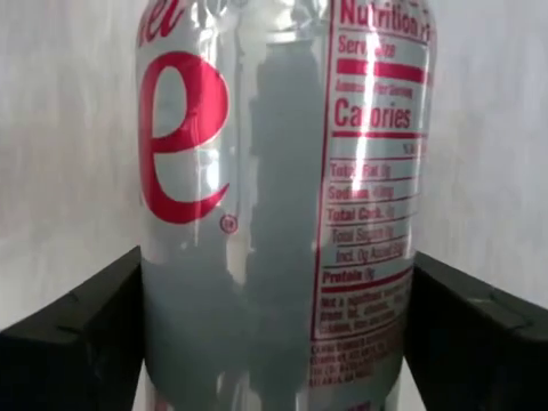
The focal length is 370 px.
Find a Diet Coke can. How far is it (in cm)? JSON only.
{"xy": [287, 81], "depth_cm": 6.0}
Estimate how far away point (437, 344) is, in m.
0.079
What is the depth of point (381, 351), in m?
0.071
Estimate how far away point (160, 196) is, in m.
0.070
